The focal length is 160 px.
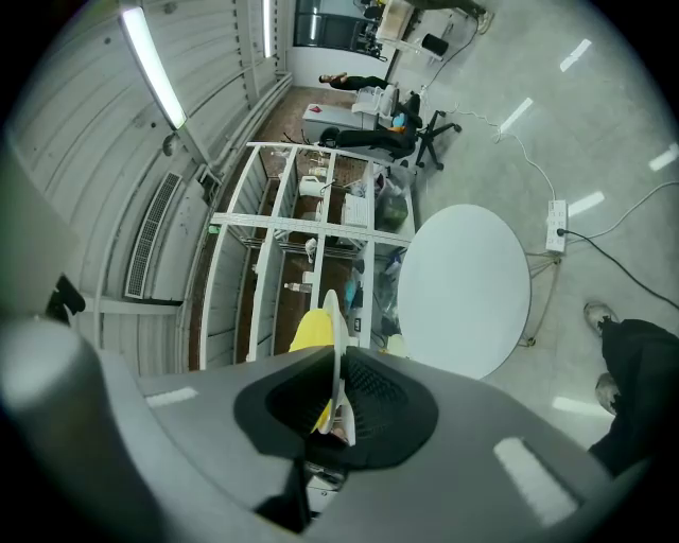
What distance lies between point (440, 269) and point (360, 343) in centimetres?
97.4

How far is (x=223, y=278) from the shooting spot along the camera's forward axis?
124.6 centimetres

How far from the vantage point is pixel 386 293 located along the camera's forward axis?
1535 mm

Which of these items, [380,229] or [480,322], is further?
[380,229]

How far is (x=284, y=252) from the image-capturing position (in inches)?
70.20

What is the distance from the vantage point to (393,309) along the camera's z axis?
1.429 metres

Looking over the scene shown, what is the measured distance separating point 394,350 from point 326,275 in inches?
43.06

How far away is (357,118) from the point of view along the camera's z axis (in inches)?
72.70

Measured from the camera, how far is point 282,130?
2.339 m

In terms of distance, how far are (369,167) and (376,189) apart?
9.94 inches

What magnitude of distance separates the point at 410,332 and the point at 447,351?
191 millimetres

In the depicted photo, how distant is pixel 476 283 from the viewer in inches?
11.91

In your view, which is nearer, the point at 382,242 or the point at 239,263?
the point at 382,242

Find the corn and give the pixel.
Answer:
(309, 331)

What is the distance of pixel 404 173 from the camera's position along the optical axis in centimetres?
159.9

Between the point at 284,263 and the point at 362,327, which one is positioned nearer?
the point at 362,327

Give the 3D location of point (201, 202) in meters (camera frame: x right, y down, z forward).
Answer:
(-1.678, -0.790, 1.482)

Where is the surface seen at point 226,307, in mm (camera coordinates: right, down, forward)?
(-1102, 374, 1330)

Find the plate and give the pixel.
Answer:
(337, 340)
